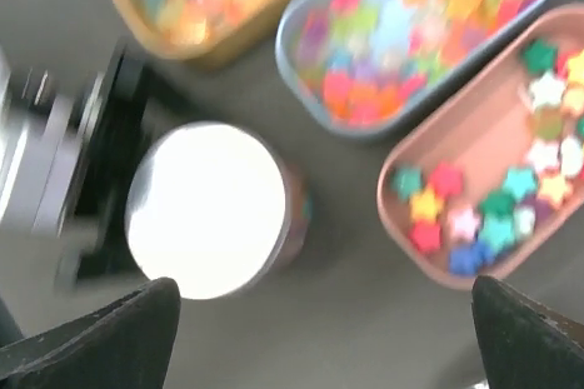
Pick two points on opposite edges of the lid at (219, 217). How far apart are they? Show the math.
Real size ≈ 8.4 cm
Edge pixels: (135, 175), (277, 246)
Size in the image = sqrt((277 - 135)^2 + (246 - 175)^2) = 159 px
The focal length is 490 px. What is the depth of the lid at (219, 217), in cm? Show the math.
Depth = focal length * real size / size in the image = 490 * 8.4 / 159 = 25.9 cm
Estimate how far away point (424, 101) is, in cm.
31.5
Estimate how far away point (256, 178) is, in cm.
25.0
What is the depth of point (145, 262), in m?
0.26
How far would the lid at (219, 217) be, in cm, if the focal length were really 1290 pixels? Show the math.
Depth = focal length * real size / size in the image = 1290 * 8.4 / 159 = 68.2 cm
